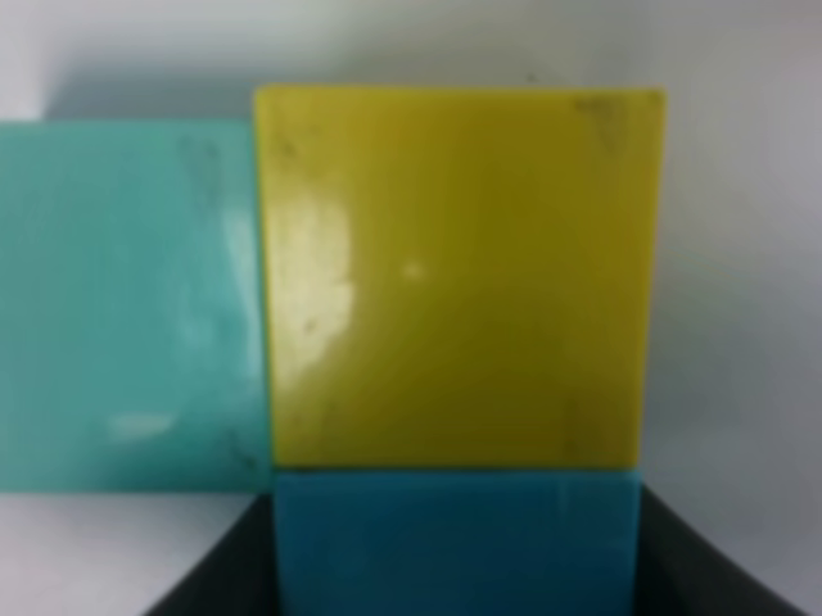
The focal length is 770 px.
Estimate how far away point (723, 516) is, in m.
0.127
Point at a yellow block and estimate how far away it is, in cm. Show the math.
Pixel: (456, 275)
Edge pixels: (267, 276), (649, 280)
Size in the image = √((649 − 267)² + (280 − 276)²) = 382 px
Real size ≈ 3.9 cm
Depth = focal length × real size ÷ size in the image = 770 × 3.9 ÷ 382 = 7.9 cm
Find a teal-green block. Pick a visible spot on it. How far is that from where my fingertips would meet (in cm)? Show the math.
Where the fingertips would meet: at (438, 511), depth ≈ 12.0 cm
Teal-green block: at (130, 302), depth ≈ 8.4 cm
Ahead = object depth − fingertip depth = 8.4 − 12.0 = -3.6 cm
Right of the fingertips ≈ -3.5 cm
Down from the fingertips ≈ -3.2 cm
Straight-line distance = √(ahead² + right² + down²) = √((-3.6)² + (-3.5)² + (-3.2)²) = 6.0 cm
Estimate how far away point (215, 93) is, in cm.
11.6
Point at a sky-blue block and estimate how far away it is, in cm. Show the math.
Pixel: (456, 540)
Edge pixels: (276, 542), (636, 542)
Size in the image = 636 − 276 = 360 px
Real size ≈ 4.0 cm
Depth = focal length × real size ÷ size in the image = 770 × 4.0 ÷ 360 = 8.6 cm
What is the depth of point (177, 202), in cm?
8.0
